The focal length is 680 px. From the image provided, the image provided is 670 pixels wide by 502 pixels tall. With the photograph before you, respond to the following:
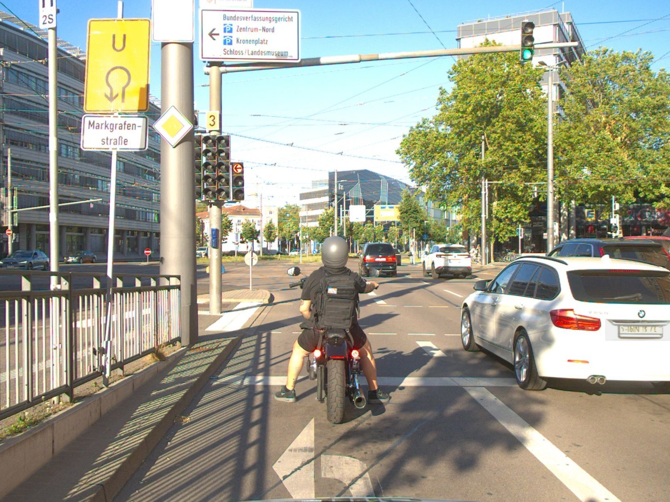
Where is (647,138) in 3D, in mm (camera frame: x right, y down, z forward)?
(28765, -9918, 62295)

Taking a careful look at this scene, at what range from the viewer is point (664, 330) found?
6392mm

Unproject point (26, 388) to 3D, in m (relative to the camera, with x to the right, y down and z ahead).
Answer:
(-2.00, 0.84, 4.37)

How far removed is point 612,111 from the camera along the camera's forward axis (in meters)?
62.6

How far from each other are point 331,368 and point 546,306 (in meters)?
2.77

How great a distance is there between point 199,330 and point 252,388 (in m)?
4.62

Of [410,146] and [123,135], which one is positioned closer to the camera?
[123,135]

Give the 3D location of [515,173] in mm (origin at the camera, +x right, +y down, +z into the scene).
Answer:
(16766, -6894, 62965)

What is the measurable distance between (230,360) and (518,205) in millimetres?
60412

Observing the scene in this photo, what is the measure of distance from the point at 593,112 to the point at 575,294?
63.4m

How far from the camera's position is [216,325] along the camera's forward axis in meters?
12.8

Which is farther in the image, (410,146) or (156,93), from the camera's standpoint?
(410,146)

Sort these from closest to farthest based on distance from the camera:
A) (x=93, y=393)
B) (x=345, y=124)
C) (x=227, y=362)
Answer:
(x=93, y=393), (x=227, y=362), (x=345, y=124)

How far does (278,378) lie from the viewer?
7.97 meters

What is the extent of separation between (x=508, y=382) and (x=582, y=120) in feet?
220

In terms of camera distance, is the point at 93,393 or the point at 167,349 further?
the point at 167,349

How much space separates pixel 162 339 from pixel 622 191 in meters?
63.2

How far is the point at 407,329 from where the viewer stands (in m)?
12.6

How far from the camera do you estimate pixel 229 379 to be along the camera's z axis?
784 cm

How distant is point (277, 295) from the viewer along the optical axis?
68.3 feet

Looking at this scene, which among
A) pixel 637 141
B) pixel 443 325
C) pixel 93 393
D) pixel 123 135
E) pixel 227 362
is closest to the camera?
pixel 93 393

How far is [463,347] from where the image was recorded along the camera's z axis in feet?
35.0

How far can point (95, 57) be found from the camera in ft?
20.7
